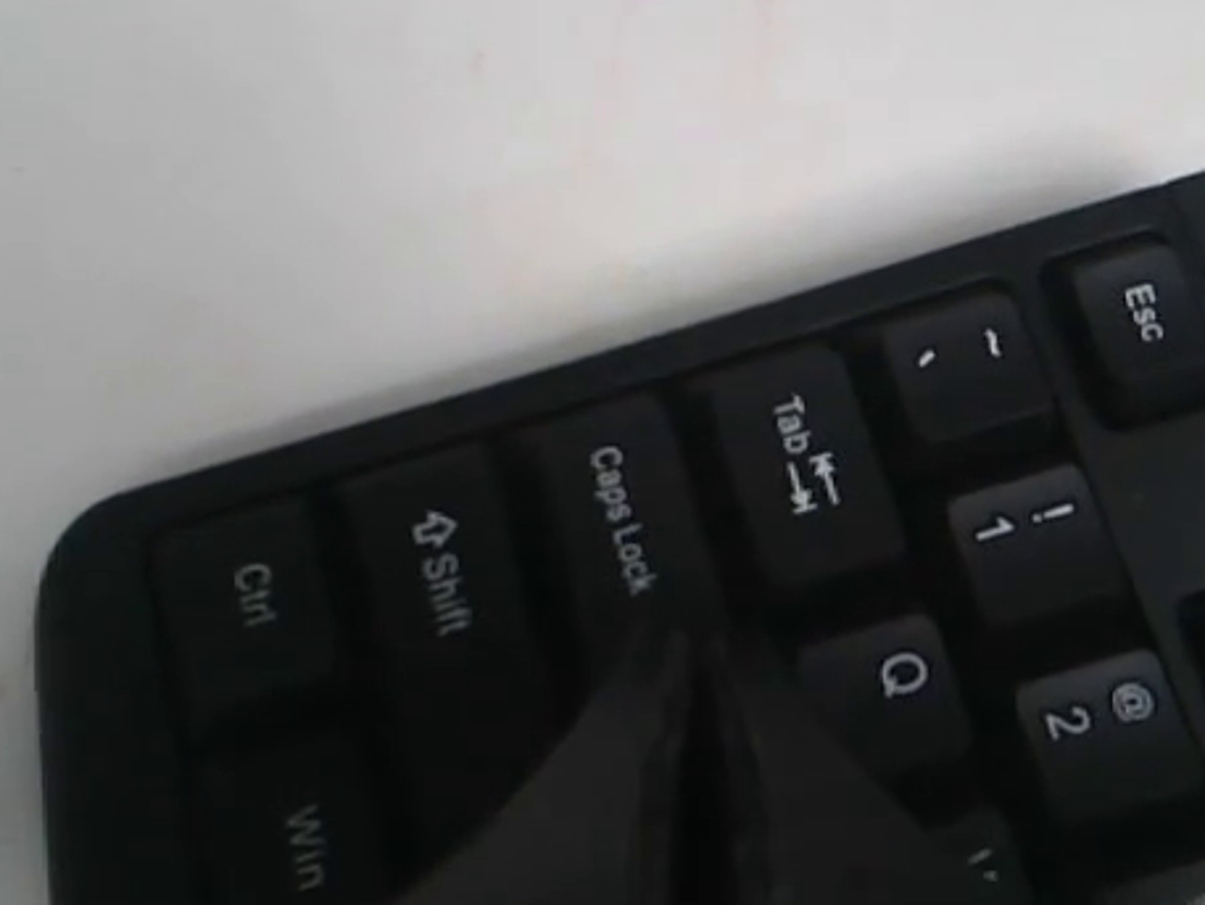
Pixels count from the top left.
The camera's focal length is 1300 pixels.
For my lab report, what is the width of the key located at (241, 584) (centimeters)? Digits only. 1.6
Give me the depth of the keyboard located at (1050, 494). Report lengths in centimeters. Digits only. 12.9
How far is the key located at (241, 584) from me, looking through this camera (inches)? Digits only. 5.2
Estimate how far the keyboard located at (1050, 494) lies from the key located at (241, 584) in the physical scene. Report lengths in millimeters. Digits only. 82
